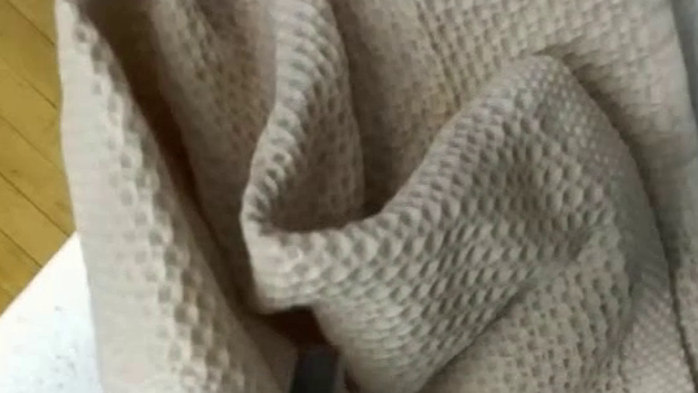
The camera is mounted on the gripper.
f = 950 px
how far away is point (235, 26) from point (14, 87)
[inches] Best guess: 40.6in.
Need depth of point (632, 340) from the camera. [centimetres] It's about 26.9cm away.
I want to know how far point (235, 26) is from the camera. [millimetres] Somewhere near 270mm.
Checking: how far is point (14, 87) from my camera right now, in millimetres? I'd estimate 1225mm.
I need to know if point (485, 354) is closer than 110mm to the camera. no
